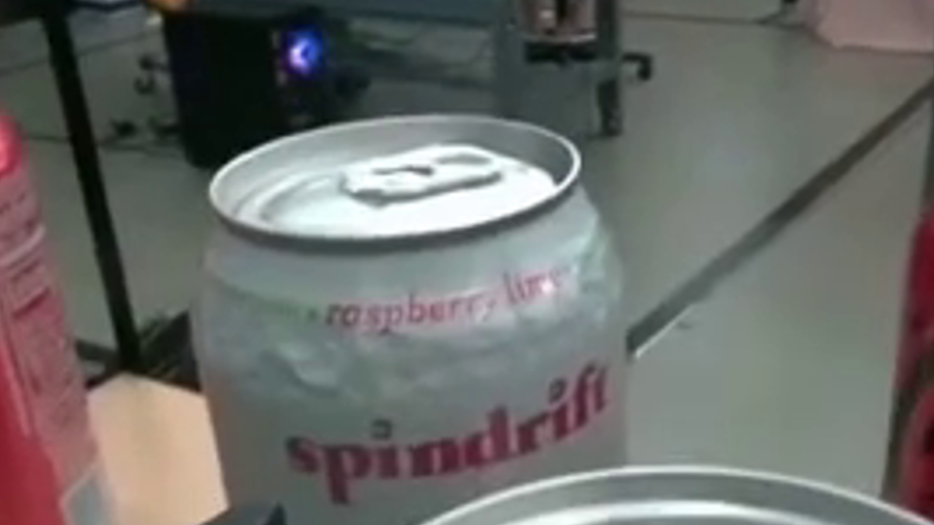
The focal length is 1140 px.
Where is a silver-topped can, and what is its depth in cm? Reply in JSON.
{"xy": [407, 309], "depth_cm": 14.6}
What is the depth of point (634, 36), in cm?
456.1
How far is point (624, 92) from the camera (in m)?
3.902
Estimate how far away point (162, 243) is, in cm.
287.1
